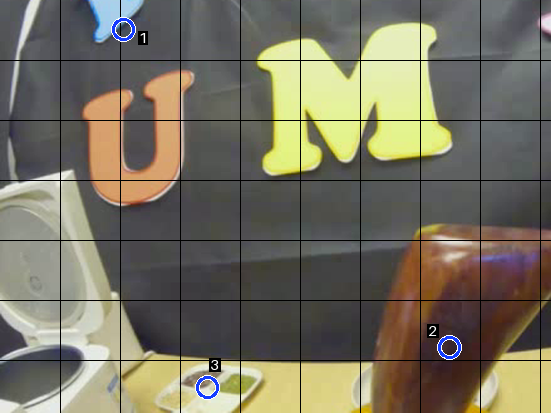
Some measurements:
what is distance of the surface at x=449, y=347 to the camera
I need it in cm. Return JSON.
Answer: {"estimate_cm": 6.1}
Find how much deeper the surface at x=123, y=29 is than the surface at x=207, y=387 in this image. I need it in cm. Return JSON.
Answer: {"estimate_cm": 25.0}
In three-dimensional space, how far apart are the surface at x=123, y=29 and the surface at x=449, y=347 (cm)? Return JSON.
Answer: {"estimate_cm": 103.9}
